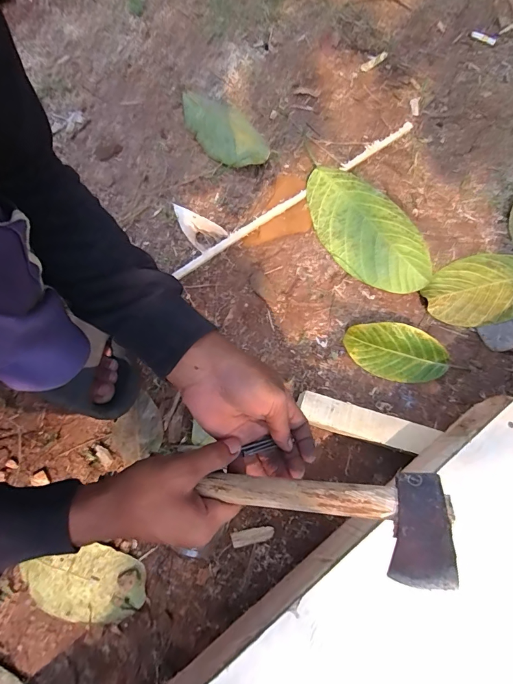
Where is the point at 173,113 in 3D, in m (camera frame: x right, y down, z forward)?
(-0.139, -0.382, 0.631)

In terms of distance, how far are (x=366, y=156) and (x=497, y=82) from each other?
0.304 meters

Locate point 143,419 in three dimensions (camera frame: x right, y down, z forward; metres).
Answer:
(-0.152, 0.104, 0.501)

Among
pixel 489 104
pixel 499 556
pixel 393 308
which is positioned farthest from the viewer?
pixel 489 104

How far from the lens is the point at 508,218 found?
0.593 m

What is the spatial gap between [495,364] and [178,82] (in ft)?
2.210

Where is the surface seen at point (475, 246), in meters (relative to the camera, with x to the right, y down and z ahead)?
(0.337, -0.148, 0.581)

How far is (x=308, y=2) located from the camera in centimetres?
69.6

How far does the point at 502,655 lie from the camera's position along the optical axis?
0.343m

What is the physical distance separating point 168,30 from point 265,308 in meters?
0.545

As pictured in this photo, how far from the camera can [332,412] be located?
45.5 cm

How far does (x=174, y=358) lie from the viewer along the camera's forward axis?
0.328m

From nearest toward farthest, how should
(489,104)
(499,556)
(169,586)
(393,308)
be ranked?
(499,556) → (169,586) → (393,308) → (489,104)

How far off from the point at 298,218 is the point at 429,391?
0.317 meters

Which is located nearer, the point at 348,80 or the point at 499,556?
the point at 499,556

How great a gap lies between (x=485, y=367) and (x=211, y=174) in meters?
0.503

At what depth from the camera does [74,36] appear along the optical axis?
26.59 inches

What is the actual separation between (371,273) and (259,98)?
1.166ft

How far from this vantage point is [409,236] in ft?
1.868

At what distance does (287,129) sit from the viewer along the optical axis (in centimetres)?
62.2

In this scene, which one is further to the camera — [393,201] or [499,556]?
[393,201]

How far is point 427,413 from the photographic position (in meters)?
0.518

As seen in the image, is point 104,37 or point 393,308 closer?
point 393,308
